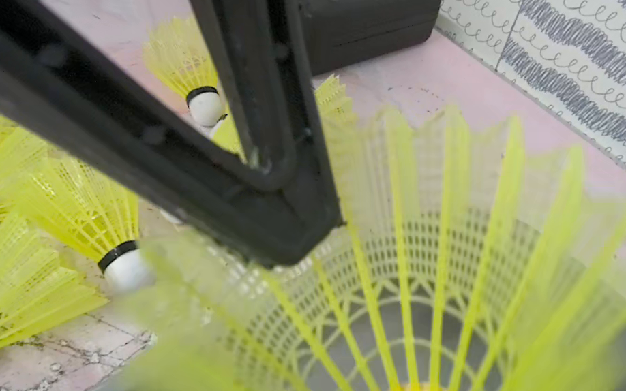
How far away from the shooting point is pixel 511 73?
20.34 inches

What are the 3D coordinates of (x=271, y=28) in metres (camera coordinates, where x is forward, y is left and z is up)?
(0.081, 0.007, 0.027)

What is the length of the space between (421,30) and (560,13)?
146 millimetres

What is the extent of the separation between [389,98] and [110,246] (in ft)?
0.911

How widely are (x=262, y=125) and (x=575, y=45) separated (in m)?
0.478

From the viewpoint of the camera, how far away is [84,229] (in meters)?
0.272

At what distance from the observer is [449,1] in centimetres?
55.9

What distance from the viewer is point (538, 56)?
1.576 feet

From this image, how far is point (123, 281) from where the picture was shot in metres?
0.267

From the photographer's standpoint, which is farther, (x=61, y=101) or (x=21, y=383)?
(x=21, y=383)

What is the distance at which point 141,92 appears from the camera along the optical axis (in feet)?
0.218

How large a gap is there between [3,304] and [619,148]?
0.513m

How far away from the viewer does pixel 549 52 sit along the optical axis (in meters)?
0.468

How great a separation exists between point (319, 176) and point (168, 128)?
0.027m

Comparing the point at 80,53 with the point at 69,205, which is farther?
the point at 69,205

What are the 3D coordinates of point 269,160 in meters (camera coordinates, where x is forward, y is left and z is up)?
(0.083, 0.007, 0.006)

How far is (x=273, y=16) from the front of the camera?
0.080 m

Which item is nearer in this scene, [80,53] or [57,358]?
[80,53]

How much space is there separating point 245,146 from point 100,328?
218 mm

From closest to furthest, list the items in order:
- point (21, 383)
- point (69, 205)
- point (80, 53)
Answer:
point (80, 53) < point (21, 383) < point (69, 205)

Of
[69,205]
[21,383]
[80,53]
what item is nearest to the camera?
[80,53]

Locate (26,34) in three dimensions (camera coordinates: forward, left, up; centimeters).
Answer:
(6.1, 3.5, 1.9)

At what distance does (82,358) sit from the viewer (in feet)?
0.842
